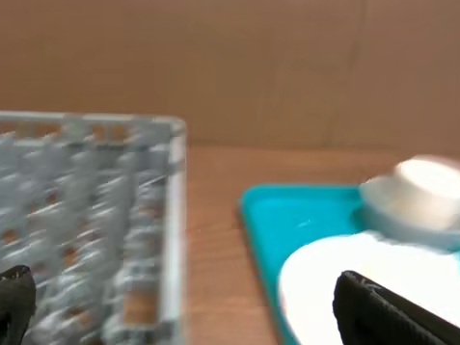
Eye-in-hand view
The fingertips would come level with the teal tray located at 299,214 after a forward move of 11.3 inches.
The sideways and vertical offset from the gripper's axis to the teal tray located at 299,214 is 6.1 inches to the right and 6.5 inches down.
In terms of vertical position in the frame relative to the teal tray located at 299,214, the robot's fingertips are further down.
